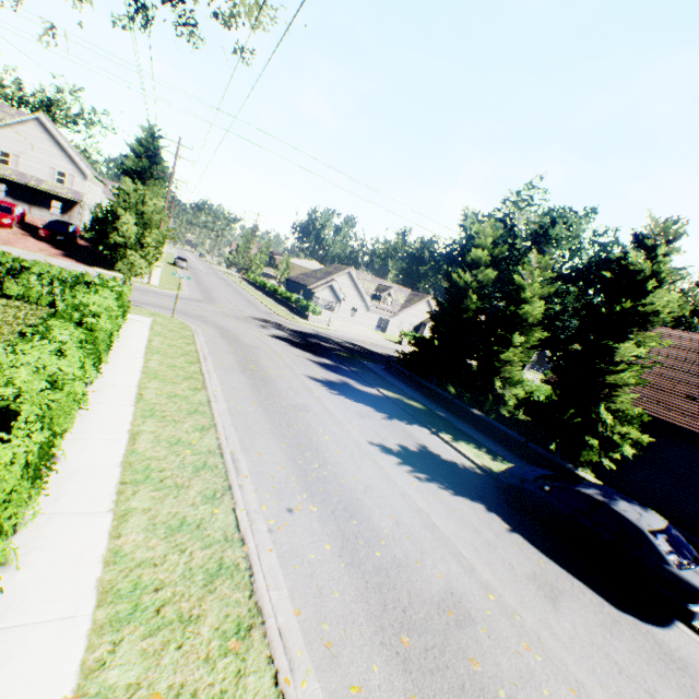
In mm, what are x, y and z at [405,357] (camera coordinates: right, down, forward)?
(3739, 545, 23234)

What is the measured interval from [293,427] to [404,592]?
5.89 meters

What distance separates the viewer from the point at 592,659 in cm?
581

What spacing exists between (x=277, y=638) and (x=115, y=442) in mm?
5162

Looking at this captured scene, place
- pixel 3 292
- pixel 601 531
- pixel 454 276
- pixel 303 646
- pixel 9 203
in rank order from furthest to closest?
pixel 9 203 → pixel 454 276 → pixel 3 292 → pixel 601 531 → pixel 303 646

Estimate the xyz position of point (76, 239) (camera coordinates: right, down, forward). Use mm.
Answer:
(-25632, -10325, 32875)

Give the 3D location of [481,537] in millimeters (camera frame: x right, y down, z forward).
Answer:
(3101, 4439, 8234)

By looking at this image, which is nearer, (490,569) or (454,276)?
(490,569)

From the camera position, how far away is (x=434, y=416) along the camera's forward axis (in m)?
16.7

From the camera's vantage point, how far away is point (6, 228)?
28844mm

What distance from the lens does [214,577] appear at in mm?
5004

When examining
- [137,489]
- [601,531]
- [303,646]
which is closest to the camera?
[303,646]

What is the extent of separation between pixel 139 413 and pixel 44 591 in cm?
498

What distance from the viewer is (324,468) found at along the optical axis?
9117mm

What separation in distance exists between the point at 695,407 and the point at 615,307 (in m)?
5.30

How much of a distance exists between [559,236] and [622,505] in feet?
55.5

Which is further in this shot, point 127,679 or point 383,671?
point 383,671

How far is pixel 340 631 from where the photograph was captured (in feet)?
16.1

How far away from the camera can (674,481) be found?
13.6 metres

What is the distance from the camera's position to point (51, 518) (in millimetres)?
5117

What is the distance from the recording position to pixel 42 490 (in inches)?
218

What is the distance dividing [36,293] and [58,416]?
12001 millimetres
